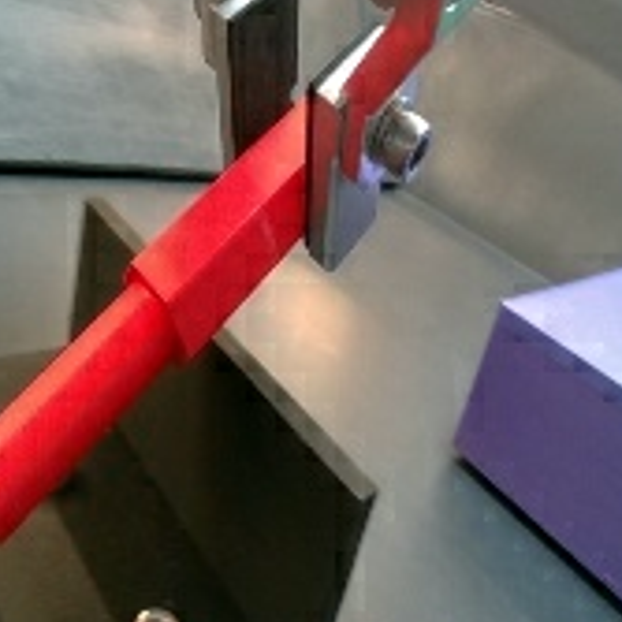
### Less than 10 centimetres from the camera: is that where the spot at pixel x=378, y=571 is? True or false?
false

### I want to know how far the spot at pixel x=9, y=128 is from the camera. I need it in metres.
0.305 metres

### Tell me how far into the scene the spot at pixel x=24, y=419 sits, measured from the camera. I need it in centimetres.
10.9 centimetres

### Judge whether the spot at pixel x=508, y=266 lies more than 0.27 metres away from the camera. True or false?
true

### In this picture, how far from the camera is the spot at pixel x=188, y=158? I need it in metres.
0.393 metres

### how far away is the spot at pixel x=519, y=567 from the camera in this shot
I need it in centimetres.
20.4 centimetres

